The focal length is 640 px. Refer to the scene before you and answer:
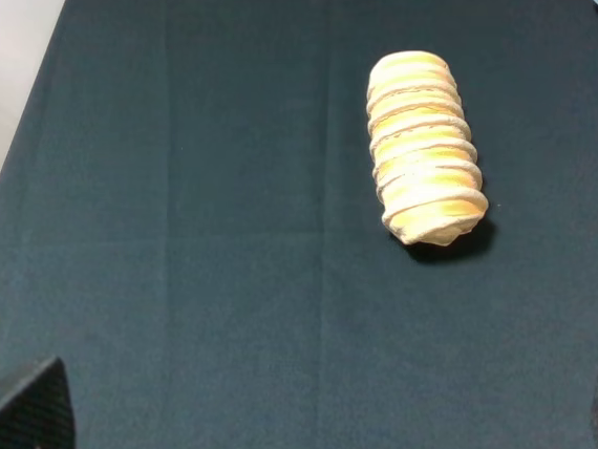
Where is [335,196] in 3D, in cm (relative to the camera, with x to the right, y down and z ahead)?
(2.3, -1.8, 40.6)

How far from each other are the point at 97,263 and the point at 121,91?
0.470 ft

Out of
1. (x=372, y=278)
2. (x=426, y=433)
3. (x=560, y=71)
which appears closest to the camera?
(x=426, y=433)

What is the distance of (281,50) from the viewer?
1.571 feet

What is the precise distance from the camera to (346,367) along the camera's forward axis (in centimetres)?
34.6

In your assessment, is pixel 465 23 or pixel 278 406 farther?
pixel 465 23

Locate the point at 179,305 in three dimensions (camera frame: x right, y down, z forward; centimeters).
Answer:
(-7.0, 4.8, 37.3)

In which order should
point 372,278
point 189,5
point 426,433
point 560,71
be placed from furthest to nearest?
point 189,5 → point 560,71 → point 372,278 → point 426,433

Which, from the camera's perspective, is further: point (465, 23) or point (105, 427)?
point (465, 23)

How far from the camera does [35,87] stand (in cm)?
47.7

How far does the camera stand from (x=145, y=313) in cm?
37.2

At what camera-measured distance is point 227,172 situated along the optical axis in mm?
423

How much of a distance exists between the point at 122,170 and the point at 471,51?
256 mm

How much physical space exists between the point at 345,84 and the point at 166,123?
0.130m

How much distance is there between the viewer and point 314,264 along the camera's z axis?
1.251 ft

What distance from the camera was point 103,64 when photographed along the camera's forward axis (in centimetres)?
48.5

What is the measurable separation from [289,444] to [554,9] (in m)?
0.354

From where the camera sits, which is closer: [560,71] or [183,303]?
[183,303]

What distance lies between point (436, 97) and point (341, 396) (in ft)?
0.605

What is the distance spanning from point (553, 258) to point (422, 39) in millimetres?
191

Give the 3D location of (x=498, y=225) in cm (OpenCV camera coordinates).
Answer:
(12.0, 0.0, 38.3)

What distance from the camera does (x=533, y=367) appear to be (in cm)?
33.8

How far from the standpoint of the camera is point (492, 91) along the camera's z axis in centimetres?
43.5
